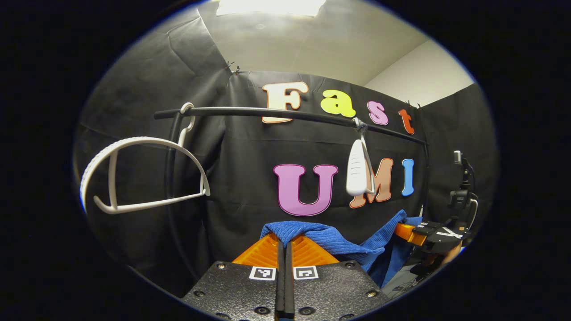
Q1. I want to know how far the surface at x=185, y=119 is from the camera. I need it in millimeters. Roughly is fine.
A1. 378

Q2. Between the surface at x=185, y=119 and the surface at x=234, y=174, how far is it? I need it in millimeters. Roughly is fine.
A2. 352

Q3. What distance separates the surface at x=398, y=206 from the surface at x=298, y=238? I need it in millimeters. Roughly is fine.
A3. 967

Q4. For this photo, is the surface at x=298, y=238 or the surface at x=299, y=71 closer to the camera?
A4. surface at x=298, y=238

